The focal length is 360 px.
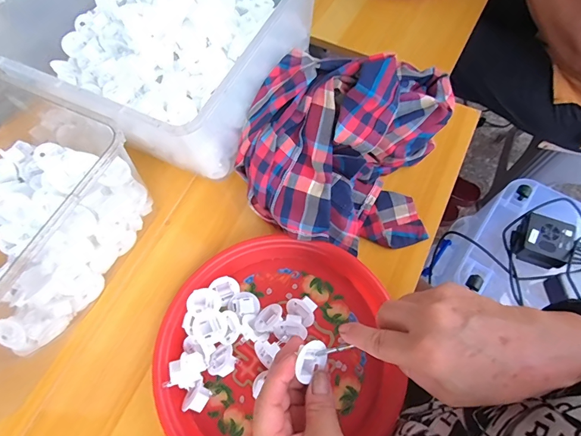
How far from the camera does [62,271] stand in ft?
1.193

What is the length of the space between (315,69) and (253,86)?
0.283ft

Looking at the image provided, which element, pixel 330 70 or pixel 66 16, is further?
pixel 66 16

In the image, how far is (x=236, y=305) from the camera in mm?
378

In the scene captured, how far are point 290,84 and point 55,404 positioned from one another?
0.414 m

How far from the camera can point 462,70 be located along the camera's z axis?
0.634 meters

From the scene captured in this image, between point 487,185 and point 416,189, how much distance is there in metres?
0.668

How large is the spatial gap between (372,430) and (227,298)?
0.192 metres

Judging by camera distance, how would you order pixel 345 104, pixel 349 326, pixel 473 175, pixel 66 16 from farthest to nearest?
pixel 473 175, pixel 66 16, pixel 345 104, pixel 349 326

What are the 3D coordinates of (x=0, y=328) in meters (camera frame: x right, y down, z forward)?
(-0.287, 0.110, 0.374)

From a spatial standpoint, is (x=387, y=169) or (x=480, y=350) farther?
(x=387, y=169)

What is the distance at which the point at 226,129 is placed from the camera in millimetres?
421

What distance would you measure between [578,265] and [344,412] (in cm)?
55.0

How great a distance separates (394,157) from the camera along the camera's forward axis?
40.3 cm

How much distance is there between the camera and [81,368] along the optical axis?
408 mm

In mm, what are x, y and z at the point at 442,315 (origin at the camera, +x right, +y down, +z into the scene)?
(100, 64, 230)

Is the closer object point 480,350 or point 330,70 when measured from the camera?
point 480,350

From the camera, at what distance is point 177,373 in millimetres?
340

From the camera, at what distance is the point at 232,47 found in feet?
1.373

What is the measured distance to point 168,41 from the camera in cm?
40.5

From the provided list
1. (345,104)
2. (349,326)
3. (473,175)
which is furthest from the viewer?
(473,175)

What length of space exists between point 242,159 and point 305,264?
0.139 meters

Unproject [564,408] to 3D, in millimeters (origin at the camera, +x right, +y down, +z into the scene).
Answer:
(173, 121, 215)
